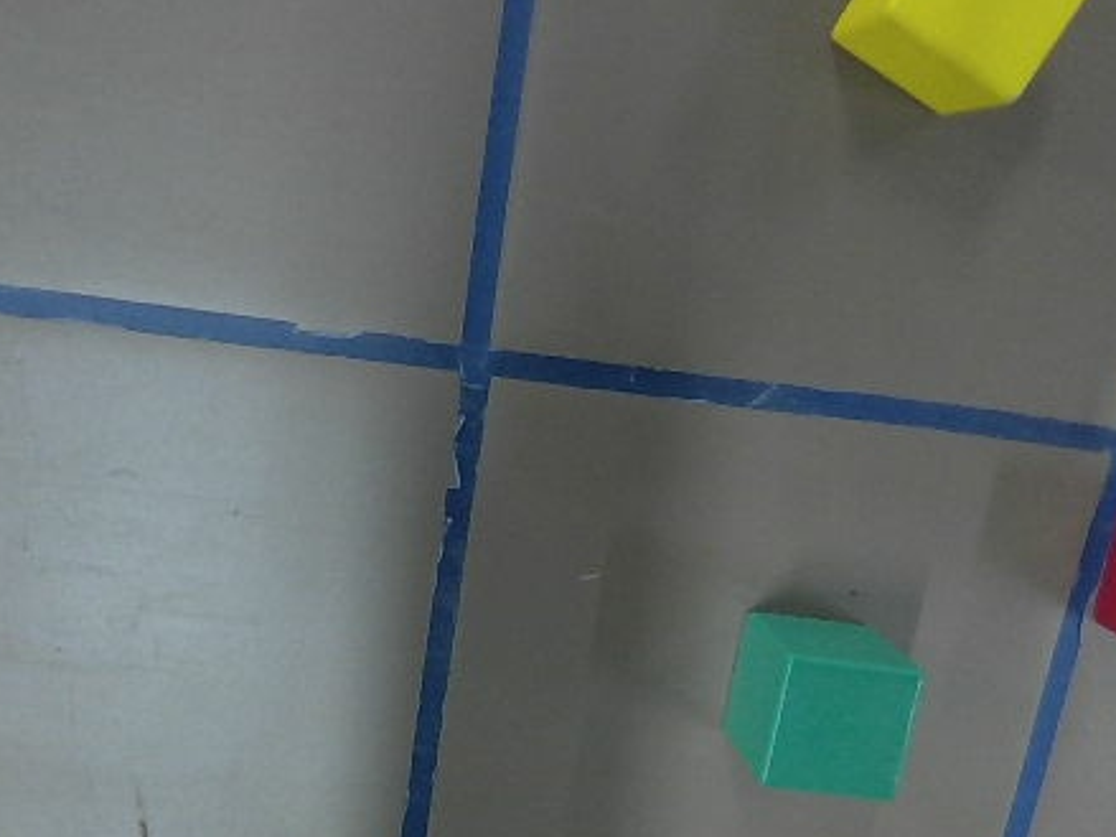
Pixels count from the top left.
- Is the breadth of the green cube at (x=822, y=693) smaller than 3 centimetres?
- no
